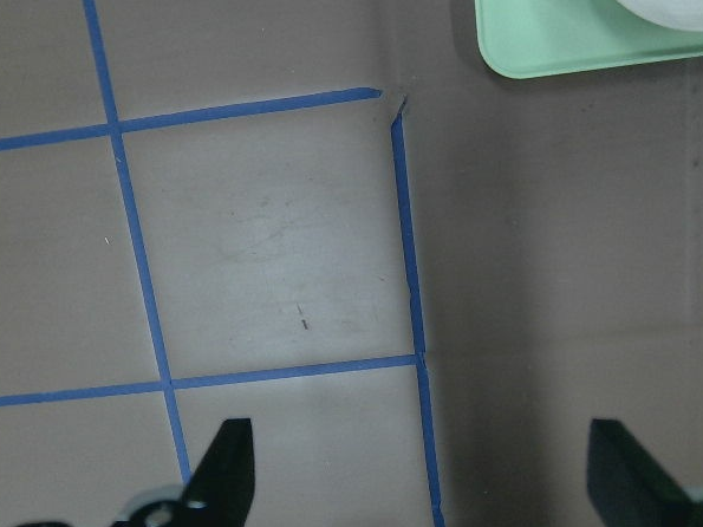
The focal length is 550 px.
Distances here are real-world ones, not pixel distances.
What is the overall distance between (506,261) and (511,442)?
17.6 cm

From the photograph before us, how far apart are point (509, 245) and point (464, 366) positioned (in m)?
0.120

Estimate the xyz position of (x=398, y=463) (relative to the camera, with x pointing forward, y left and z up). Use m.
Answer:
(0.535, -0.046, -0.193)

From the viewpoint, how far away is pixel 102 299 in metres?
0.518

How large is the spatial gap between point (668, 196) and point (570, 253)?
0.307 ft

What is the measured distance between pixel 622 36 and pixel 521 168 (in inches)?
5.08

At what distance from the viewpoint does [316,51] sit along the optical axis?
455 mm

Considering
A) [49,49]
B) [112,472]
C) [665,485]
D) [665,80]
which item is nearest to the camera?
[665,485]

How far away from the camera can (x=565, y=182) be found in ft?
1.525

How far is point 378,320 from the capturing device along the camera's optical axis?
0.504 m

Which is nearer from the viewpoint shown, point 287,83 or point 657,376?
point 287,83

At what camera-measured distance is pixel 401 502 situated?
1.788 feet

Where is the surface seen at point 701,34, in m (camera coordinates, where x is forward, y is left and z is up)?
(0.430, -0.281, 0.184)

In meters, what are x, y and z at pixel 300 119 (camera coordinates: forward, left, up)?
(0.468, 0.043, 0.122)

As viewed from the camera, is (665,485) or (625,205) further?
(625,205)

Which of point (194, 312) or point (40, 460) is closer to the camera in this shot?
point (194, 312)

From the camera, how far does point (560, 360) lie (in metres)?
0.500

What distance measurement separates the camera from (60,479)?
56.5 cm

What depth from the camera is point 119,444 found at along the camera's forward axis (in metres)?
0.552

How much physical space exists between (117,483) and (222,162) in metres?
0.341

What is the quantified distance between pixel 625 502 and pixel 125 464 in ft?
1.789

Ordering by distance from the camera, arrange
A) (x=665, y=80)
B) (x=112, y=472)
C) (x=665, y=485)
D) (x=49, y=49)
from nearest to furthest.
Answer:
(x=665, y=485) → (x=665, y=80) → (x=49, y=49) → (x=112, y=472)

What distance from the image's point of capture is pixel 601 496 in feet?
0.411
